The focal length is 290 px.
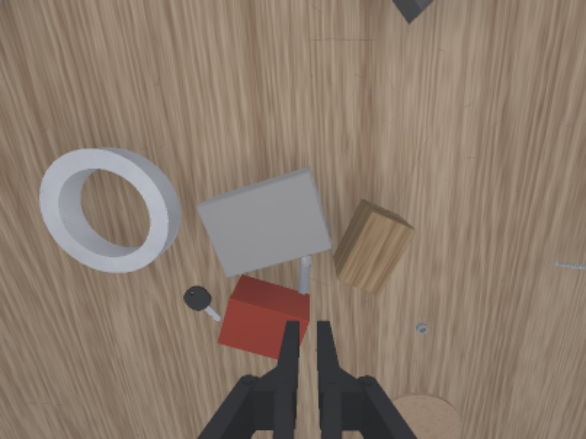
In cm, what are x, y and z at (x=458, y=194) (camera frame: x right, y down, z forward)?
(14.6, -2.1, 24.5)

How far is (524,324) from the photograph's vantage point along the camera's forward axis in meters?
0.274

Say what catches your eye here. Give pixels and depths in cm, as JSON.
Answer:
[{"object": "bolt", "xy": [572, 265], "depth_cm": 25.0}, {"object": "key", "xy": [199, 301], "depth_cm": 28.9}, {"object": "block", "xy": [371, 247], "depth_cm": 21.5}, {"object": "battery", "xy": [304, 274], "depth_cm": 26.5}, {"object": "coaster", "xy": [429, 420], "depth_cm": 30.9}]

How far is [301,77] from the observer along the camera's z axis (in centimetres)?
23.1

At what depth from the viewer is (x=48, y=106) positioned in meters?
0.252

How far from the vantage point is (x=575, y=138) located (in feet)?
0.745

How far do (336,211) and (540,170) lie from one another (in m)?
0.174

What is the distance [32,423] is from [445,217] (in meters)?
0.524

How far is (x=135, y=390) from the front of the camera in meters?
0.329

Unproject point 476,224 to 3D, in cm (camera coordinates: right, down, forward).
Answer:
(16.6, 0.5, 25.1)

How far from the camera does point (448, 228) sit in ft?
0.834

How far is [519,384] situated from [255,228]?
331 mm

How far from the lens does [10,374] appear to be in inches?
13.17

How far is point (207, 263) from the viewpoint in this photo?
28.0cm

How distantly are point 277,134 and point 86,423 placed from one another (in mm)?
406
